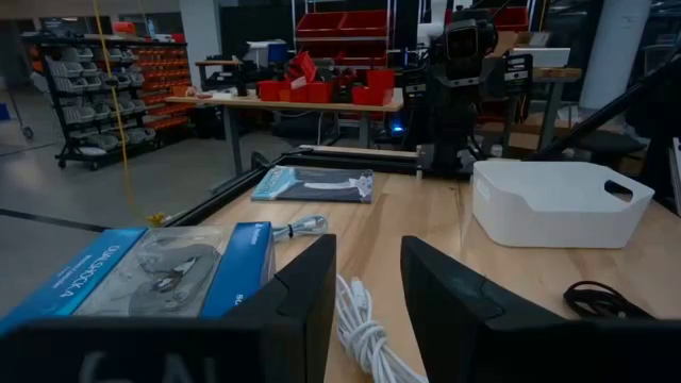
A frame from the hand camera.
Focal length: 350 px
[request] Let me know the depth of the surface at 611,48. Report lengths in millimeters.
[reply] 4193 millimeters
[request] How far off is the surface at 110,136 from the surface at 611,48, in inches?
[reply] 245.0 inches
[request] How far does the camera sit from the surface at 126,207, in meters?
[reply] 2.982 meters
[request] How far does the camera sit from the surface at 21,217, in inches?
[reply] 111.4 inches
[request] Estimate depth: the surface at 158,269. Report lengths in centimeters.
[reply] 31.1 centimeters
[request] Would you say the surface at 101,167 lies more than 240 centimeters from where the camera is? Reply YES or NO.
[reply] YES
